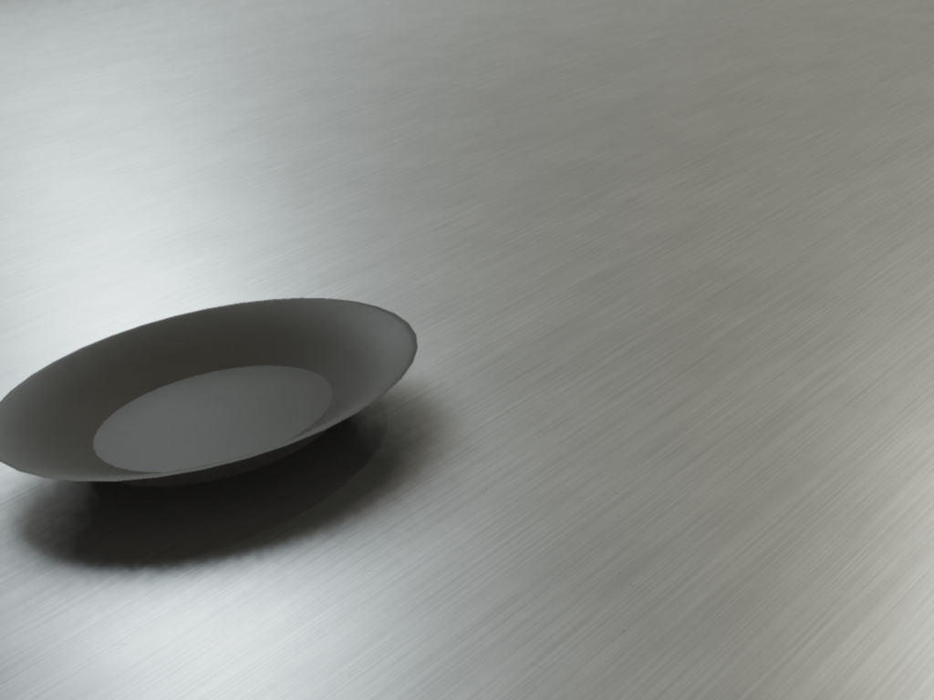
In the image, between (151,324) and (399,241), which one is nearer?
(151,324)

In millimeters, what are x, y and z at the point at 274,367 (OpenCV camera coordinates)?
(-78, 7, 545)

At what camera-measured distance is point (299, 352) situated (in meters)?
0.547

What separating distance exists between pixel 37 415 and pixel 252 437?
0.291ft

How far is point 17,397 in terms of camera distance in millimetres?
516

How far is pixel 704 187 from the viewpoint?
0.703m

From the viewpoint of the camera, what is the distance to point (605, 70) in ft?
3.372

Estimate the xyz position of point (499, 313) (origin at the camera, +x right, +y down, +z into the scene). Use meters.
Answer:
(0.014, -0.015, 0.575)

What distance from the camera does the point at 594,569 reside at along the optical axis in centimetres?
37.7

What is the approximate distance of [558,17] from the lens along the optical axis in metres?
1.301

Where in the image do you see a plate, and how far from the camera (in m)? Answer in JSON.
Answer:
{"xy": [203, 392], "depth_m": 0.532}

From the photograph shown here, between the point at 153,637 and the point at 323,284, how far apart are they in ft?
0.961

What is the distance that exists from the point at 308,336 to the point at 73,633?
0.632 ft

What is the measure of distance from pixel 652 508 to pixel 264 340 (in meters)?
0.215

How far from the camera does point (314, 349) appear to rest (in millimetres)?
545

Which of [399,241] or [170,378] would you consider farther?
[399,241]

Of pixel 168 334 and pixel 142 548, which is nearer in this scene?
pixel 142 548

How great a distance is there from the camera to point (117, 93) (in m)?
1.278
